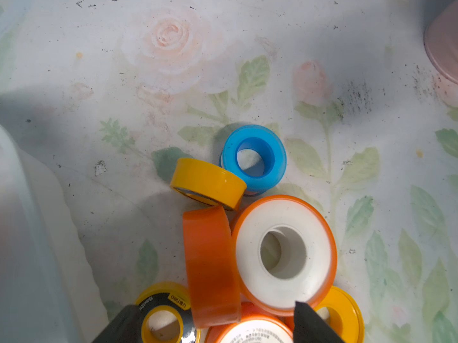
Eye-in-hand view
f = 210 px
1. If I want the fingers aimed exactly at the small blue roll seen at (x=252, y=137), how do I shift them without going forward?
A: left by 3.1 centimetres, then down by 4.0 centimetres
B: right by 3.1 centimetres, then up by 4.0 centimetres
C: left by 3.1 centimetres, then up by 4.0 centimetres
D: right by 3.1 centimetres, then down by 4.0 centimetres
B: right by 3.1 centimetres, then up by 4.0 centimetres
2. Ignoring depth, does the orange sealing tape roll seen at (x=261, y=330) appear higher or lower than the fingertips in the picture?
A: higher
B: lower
B: lower
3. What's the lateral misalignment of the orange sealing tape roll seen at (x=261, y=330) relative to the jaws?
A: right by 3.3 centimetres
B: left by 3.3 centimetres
A: right by 3.3 centimetres
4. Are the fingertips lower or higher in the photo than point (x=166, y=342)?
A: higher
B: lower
A: higher
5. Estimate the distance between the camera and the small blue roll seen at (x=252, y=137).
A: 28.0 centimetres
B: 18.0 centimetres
B: 18.0 centimetres
